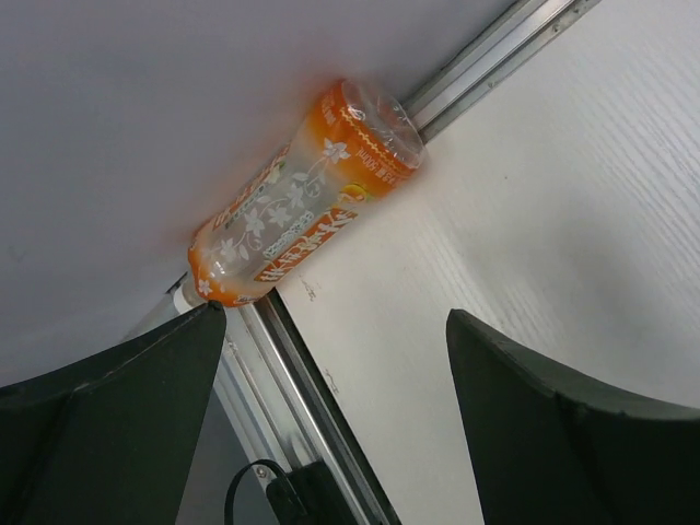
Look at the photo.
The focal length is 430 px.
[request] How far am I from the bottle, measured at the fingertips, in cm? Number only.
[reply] 10.5
